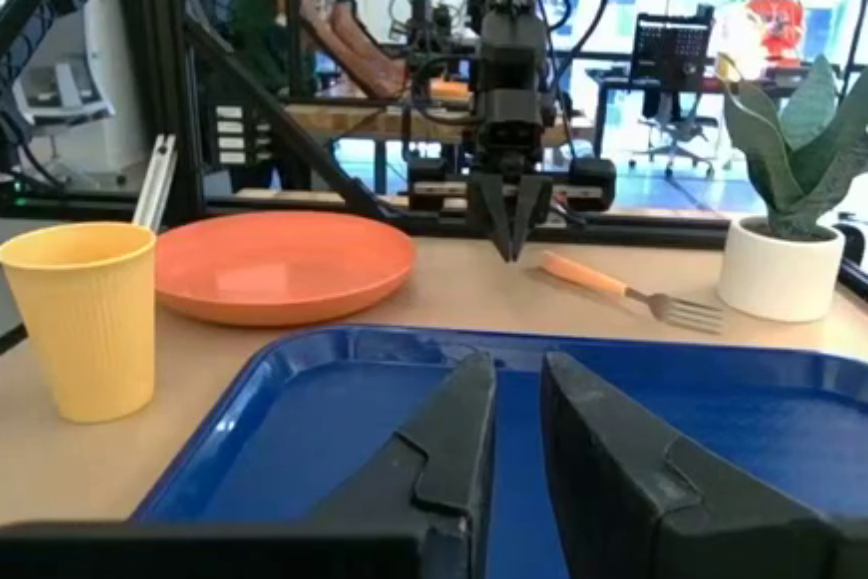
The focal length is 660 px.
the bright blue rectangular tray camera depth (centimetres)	41.3
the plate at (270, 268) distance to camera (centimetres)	63.8
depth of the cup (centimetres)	36.5
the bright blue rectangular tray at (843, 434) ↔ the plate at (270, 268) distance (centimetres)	50.0
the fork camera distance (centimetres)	58.0
